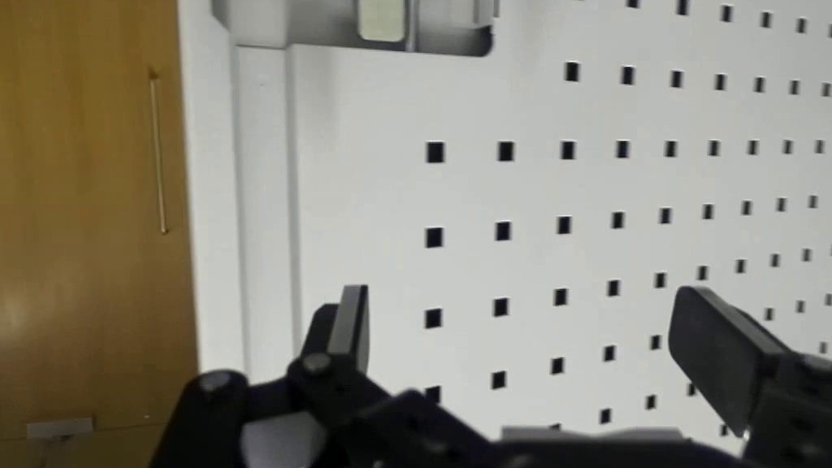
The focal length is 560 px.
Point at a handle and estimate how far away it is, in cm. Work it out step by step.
Location: (153, 79)
Edges: (153, 71), (163, 233)
Size in pixels = sqrt((163 - 153)^2 + (233 - 71)^2) = 162 px
True size: about 68.4 cm
Distance from the camera = focal length * true size / size in pixels = 560 * 68.4 / 162 = 236.4 cm
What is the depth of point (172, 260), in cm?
243.2
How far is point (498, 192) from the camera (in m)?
0.271
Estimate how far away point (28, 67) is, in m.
2.242
